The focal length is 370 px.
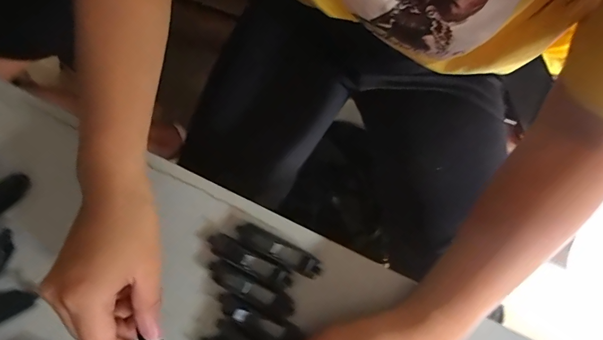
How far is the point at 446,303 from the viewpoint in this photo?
0.25 m

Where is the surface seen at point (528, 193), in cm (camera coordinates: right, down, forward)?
(16.1, 1.7, 26.2)

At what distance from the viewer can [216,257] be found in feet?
0.99

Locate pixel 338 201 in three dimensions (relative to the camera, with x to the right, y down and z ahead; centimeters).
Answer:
(6.2, 5.2, 61.3)

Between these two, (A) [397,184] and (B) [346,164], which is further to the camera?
(B) [346,164]

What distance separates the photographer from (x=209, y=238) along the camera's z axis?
306 millimetres

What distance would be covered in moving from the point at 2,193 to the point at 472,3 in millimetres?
398

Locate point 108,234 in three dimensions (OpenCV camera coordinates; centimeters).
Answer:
(-12.1, 4.0, 23.2)

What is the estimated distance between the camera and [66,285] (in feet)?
0.71

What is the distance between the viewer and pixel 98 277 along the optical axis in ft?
0.73

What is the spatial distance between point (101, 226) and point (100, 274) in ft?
0.10

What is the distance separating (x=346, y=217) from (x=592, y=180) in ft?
1.28

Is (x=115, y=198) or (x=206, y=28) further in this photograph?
(x=206, y=28)

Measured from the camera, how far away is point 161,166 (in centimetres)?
31.8

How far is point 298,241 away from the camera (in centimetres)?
30.8

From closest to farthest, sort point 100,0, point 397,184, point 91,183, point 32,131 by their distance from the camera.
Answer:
point 91,183 < point 100,0 < point 32,131 < point 397,184

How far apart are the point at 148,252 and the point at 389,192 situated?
0.33 meters

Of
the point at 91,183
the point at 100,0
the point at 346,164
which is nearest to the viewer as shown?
the point at 91,183

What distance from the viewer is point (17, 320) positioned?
0.30m

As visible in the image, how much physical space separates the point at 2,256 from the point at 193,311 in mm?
160

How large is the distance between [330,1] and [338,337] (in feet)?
0.93

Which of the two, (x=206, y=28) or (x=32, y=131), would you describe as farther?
(x=206, y=28)

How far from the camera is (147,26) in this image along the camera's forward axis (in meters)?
0.31
